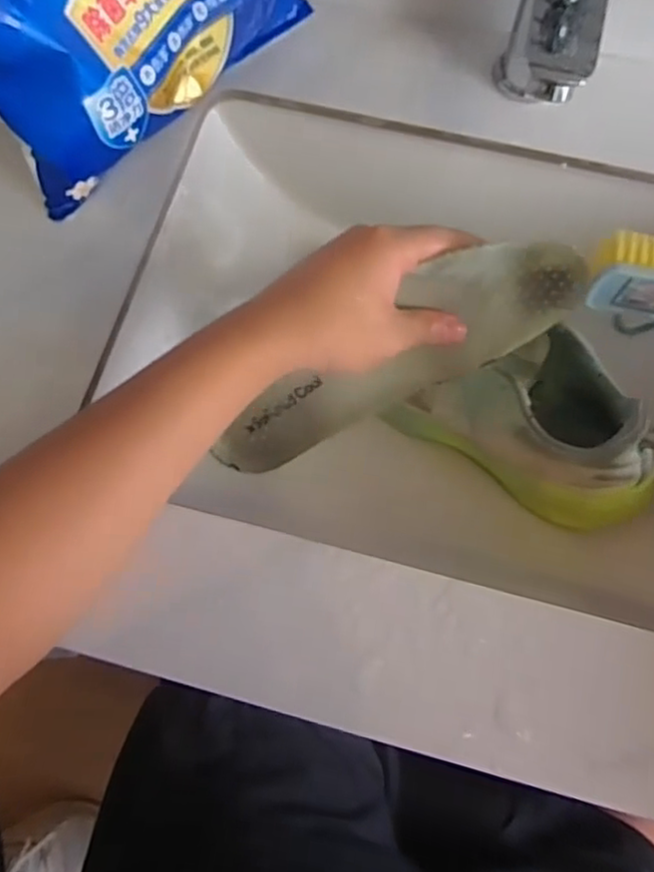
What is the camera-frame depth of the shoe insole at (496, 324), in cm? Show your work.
Edges: (211, 451), (586, 263)
Real span parallel to the image plane ≈ 26.9 cm
Span in the image = √((586 − 211)² + (451 − 263)²) = 419 px
Focal length ≈ 650 px
Distance = focal length × real span ÷ span in the image = 650 × 26.9 ÷ 419 = 41.7 cm
